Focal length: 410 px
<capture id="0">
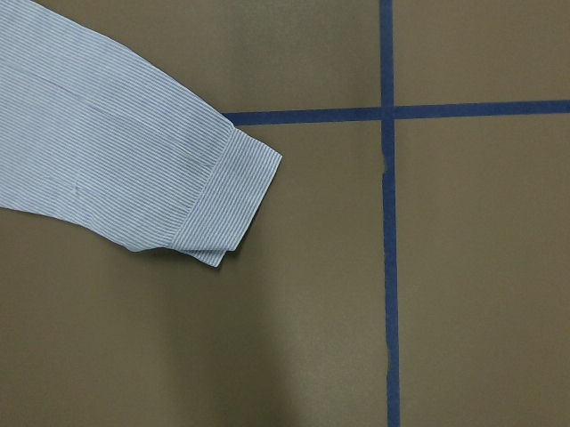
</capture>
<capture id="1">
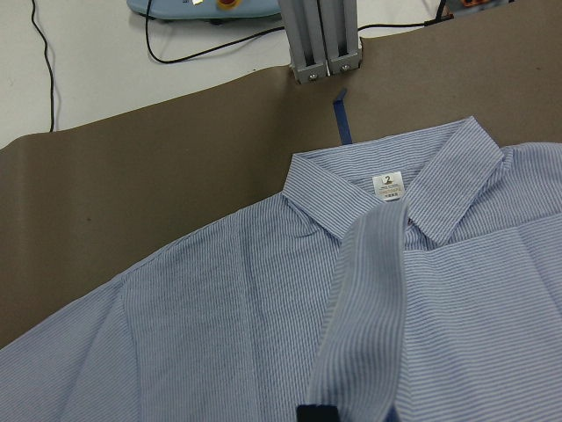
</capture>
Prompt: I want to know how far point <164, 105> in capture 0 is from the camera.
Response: 0.320 m

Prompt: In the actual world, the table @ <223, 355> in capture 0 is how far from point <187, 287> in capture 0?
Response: 0.063 m

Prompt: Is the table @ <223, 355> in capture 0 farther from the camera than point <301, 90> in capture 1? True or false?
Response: False

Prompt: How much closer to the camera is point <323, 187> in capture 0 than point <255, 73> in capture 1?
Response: 0.107 m

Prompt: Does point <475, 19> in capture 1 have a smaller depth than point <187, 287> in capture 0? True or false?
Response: False

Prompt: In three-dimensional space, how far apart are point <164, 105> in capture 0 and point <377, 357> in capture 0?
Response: 0.260 m

